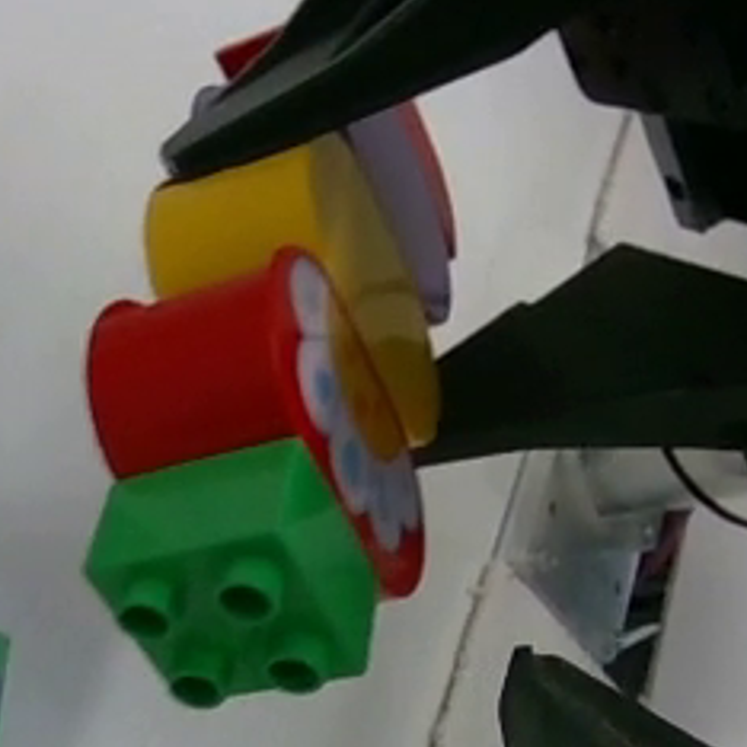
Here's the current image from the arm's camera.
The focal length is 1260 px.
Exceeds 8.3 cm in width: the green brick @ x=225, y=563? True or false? false
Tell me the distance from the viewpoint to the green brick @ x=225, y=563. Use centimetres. The green brick @ x=225, y=563 sits about 16.9 cm away.
